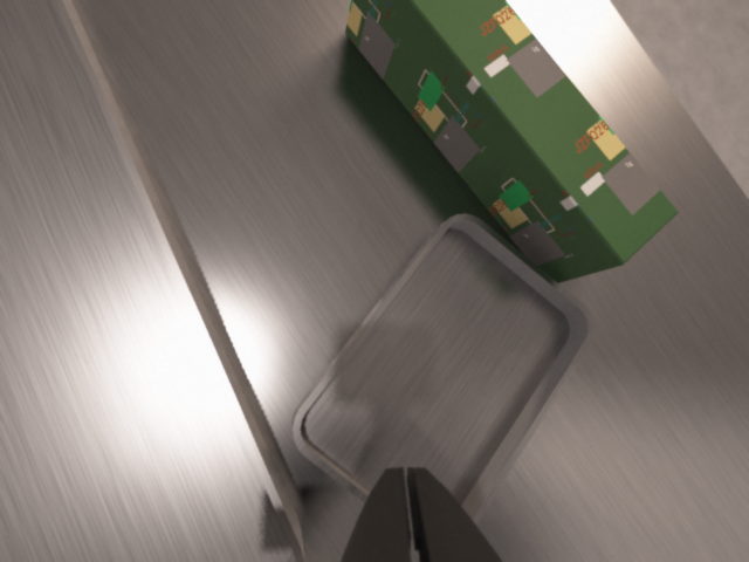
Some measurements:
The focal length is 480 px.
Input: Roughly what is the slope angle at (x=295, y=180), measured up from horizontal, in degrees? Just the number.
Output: 0
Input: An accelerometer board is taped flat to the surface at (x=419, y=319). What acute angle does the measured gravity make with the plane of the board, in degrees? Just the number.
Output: 90
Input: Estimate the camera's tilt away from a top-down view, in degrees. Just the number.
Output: 14
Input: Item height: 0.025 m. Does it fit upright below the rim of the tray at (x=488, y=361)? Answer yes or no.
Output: no
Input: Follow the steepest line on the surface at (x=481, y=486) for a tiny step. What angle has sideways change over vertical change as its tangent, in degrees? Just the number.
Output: 1
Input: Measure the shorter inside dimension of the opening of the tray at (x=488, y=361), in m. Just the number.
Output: 0.084
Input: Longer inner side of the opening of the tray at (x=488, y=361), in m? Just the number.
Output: 0.126
